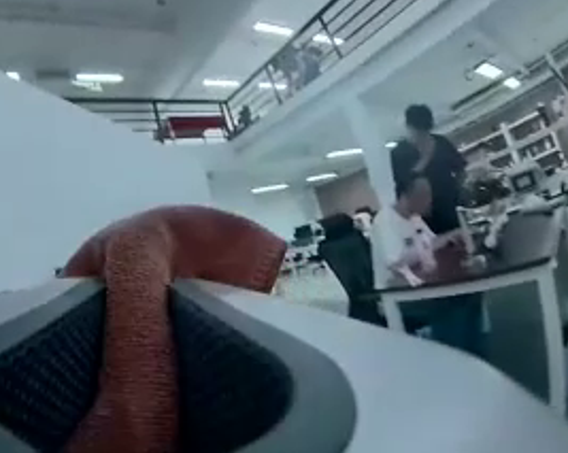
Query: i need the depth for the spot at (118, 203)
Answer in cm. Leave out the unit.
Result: 248.4
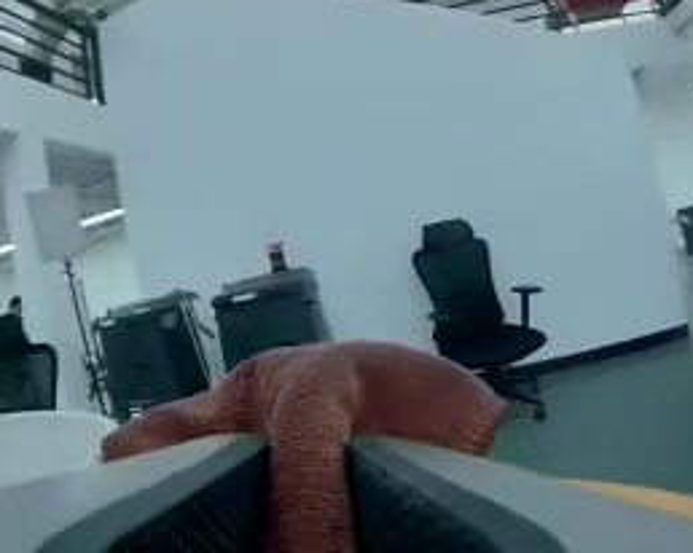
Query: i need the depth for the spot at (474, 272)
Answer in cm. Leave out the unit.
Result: 223.3
